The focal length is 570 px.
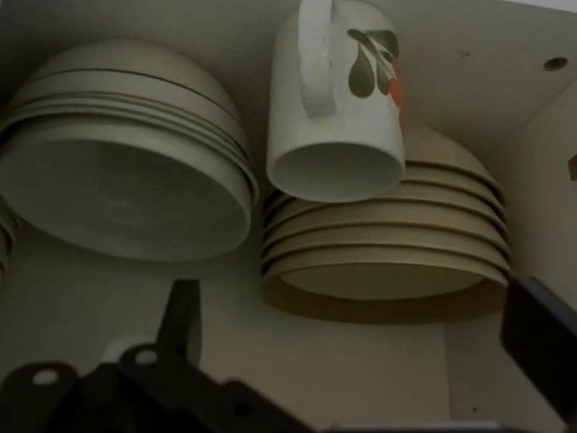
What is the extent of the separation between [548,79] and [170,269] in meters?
0.349

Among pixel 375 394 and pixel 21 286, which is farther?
pixel 375 394

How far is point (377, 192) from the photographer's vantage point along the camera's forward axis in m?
0.369

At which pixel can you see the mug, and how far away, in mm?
(335,102), 311 mm

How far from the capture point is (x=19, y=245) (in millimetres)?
501

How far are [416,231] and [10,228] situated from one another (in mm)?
299

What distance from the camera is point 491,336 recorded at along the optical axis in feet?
1.657

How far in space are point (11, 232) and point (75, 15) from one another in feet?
0.570

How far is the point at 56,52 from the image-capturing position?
0.383 metres

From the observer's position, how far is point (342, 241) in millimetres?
390

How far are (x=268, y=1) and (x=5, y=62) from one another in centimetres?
19.5

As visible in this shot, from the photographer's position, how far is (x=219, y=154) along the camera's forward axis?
14.01 inches

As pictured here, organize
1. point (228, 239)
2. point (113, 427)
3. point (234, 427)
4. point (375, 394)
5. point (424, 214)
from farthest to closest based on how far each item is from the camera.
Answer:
point (375, 394), point (228, 239), point (424, 214), point (113, 427), point (234, 427)

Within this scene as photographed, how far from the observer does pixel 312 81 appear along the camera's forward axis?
0.293 m

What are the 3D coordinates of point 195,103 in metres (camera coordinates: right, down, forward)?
(-0.058, -0.070, 0.350)

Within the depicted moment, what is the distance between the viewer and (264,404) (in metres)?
0.092

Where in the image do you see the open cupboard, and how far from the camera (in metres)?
[486, 48], 0.385 metres

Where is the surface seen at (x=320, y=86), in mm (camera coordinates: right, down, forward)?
(16, -67, 295)

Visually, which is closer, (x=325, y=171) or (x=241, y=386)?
(x=241, y=386)
